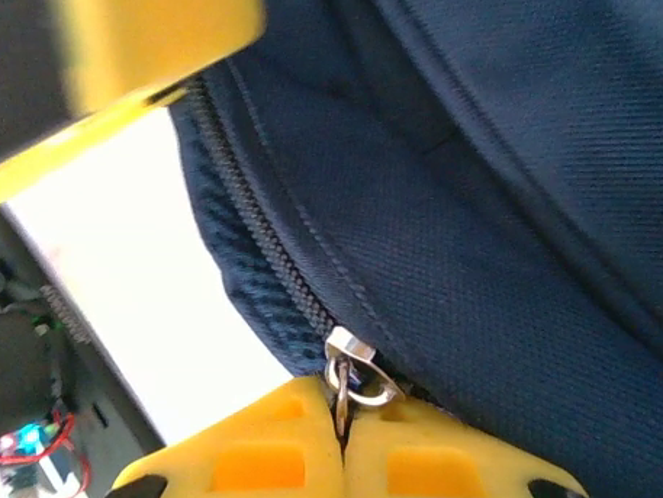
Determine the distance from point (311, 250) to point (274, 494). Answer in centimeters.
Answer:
Just about 4.2 cm.
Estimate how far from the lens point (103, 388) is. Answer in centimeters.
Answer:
Point (103, 388) sits about 29.5 cm away.
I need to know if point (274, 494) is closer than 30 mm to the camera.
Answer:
No
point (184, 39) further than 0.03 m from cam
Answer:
Yes
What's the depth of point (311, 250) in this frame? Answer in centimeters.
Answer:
It's 9.5 cm away.
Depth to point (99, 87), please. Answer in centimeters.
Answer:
That's 6.1 cm.
